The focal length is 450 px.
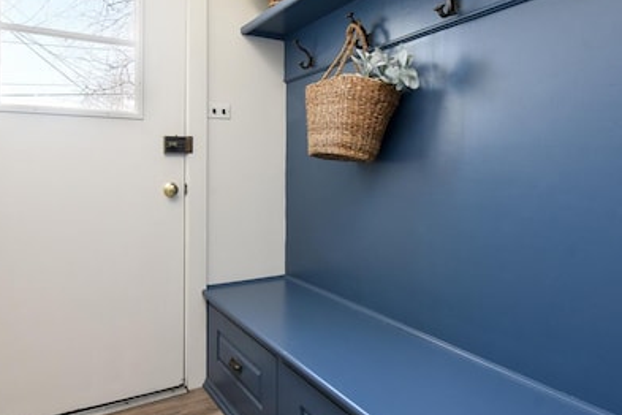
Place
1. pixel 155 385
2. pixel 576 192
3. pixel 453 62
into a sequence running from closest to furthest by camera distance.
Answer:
pixel 576 192 → pixel 453 62 → pixel 155 385

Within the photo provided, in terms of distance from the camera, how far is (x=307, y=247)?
88.2 inches

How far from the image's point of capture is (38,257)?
184cm

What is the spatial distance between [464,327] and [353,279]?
569 mm

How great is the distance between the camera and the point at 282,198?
241cm

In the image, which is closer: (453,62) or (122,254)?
(453,62)

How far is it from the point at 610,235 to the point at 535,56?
1.63 ft

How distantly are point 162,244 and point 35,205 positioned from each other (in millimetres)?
544

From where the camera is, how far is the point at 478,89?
1.33 meters

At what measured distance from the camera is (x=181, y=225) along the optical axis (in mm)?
2131

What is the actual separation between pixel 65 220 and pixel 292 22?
1343mm

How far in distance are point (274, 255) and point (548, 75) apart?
162 cm

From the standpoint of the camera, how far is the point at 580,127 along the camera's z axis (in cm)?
110

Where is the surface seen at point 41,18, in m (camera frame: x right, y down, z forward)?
(-1.11, -0.78, 1.76)

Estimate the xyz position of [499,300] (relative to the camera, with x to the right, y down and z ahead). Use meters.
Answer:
(0.54, 0.26, 1.32)

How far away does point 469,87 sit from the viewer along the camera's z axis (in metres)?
1.36

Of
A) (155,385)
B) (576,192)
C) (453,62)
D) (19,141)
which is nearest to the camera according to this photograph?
(576,192)

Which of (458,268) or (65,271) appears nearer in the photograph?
(458,268)

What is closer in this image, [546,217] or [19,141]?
[546,217]

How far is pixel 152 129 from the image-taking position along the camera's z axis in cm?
202

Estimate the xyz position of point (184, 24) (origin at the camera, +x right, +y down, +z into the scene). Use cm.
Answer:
(-61, -88, 206)

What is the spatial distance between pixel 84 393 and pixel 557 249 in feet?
6.28

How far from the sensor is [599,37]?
1.05m
